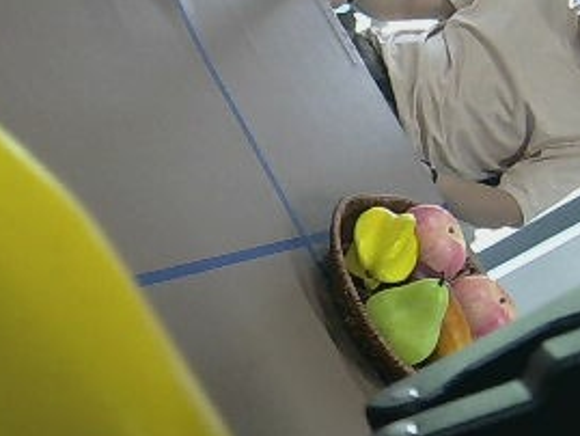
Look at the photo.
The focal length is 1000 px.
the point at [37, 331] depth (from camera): 0.088 m
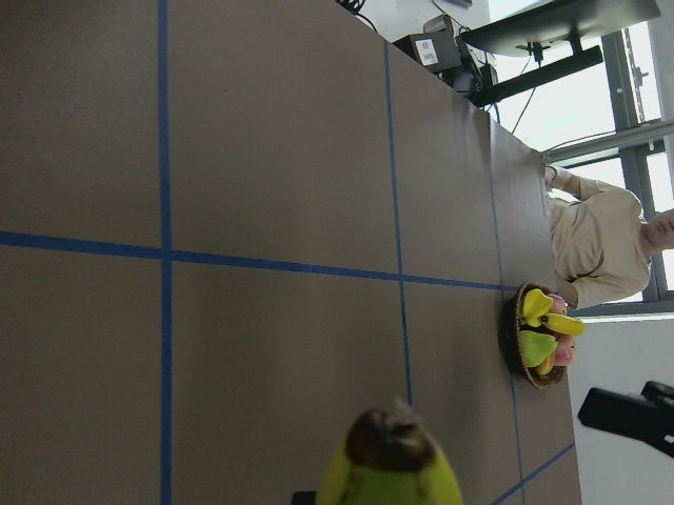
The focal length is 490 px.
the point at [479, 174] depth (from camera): 1.037 m
